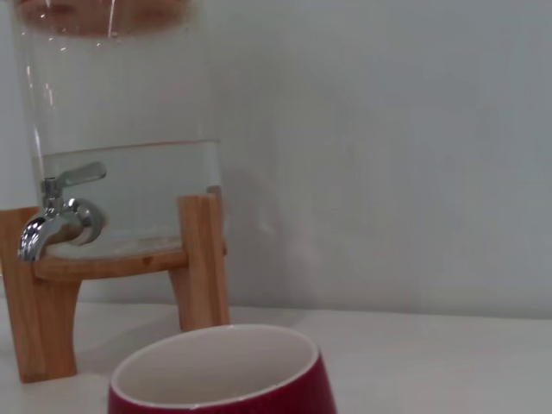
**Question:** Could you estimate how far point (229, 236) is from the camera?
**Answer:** 57.6 centimeters.

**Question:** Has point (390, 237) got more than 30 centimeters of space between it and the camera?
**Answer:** Yes.

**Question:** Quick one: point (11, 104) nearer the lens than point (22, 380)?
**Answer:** No.

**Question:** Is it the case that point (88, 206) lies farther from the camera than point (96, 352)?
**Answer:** No.

